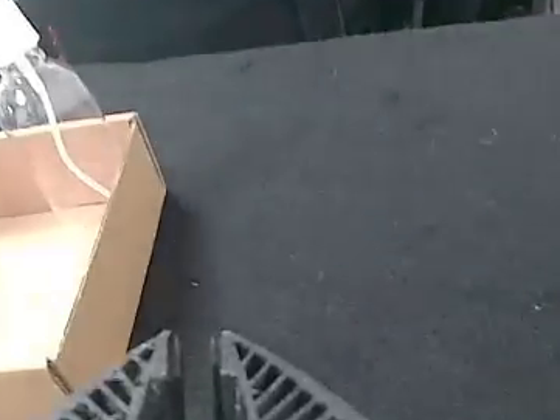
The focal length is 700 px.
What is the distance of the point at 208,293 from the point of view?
313mm

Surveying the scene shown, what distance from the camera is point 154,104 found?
1.450 feet

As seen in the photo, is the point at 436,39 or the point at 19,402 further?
the point at 436,39

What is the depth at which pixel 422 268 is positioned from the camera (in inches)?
11.67

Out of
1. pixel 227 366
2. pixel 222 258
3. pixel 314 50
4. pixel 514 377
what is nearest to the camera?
pixel 227 366

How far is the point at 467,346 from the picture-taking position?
10.31 inches

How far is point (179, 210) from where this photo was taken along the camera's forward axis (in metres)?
0.363

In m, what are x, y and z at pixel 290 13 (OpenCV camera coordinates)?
(0.009, -0.162, 0.593)

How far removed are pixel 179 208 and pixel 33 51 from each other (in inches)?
4.18

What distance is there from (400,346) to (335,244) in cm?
6.6

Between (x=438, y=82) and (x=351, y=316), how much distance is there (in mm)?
165

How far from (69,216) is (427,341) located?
0.664 ft

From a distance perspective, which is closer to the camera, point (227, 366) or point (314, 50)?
point (227, 366)

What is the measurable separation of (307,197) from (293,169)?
0.081ft

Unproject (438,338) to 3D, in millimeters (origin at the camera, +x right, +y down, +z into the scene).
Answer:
(61, 50, 267)

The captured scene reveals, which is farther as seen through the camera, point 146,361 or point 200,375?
point 200,375

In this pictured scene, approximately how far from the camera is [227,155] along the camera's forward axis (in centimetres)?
38.9

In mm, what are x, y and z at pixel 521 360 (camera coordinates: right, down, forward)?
(88, 55, 253)

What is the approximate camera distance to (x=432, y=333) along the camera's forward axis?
0.270m

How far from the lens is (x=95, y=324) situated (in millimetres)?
271

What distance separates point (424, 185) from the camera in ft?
1.099

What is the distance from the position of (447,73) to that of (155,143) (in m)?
0.169

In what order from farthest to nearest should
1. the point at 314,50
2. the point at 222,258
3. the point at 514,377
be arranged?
the point at 314,50
the point at 222,258
the point at 514,377
